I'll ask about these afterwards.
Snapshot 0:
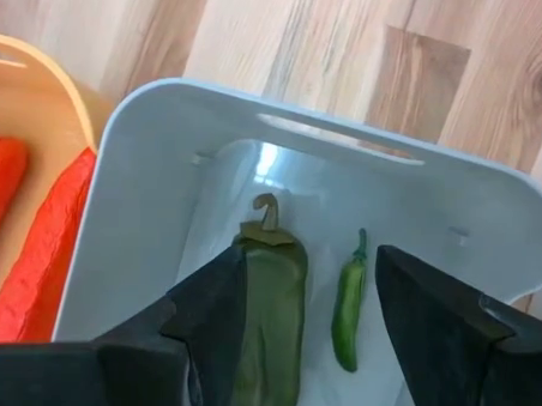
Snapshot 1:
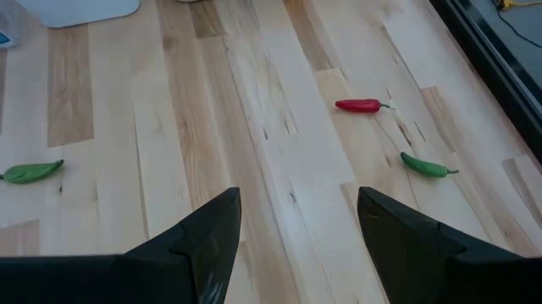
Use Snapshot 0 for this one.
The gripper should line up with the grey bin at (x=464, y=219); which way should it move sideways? right
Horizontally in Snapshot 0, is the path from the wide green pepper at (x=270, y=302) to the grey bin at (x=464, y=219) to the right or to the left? right
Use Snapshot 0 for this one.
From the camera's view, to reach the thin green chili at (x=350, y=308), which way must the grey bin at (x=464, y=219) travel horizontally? left
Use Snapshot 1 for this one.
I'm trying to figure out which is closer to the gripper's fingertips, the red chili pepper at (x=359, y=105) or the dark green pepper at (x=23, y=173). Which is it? red chili pepper
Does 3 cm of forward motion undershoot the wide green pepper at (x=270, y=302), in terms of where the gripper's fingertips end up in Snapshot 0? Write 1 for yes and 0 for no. 1
